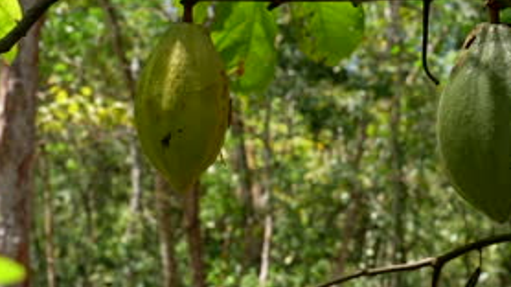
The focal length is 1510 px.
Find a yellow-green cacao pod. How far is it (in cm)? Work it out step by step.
Pixel: (493, 120)
Edge pixels: (491, 218), (499, 24)
Size in pixels = √((499 − 491)² + (218 − 24)²) = 194 px
Real size ≈ 15.3 cm
Depth = focal length × real size / size in pixels = 1510 × 15.3 / 194 = 119.1 cm
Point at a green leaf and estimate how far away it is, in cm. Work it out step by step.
Pixel: (249, 45)
Edge pixels: (245, 2), (252, 91)
Size in pixels = √((252 − 245)² + (91 − 2)²) = 89 px
Real size ≈ 9.5 cm
Depth = focal length × real size / size in pixels = 1510 × 9.5 / 89 = 161.2 cm
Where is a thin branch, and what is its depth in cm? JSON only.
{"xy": [405, 269], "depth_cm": 125.1}
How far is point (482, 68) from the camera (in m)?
1.205
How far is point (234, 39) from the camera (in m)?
1.612
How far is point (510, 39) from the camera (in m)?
1.208
